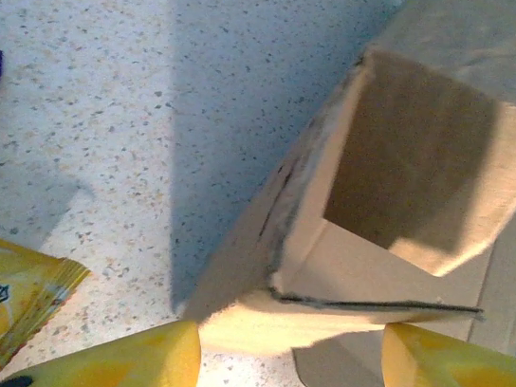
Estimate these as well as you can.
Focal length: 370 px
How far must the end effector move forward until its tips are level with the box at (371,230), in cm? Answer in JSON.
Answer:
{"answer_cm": 2.7}
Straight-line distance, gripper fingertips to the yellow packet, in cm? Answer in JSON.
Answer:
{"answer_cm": 13.1}
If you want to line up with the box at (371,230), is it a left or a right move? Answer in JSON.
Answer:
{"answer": "right"}
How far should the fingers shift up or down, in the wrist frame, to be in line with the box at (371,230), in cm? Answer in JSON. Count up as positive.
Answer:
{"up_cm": 1.7}
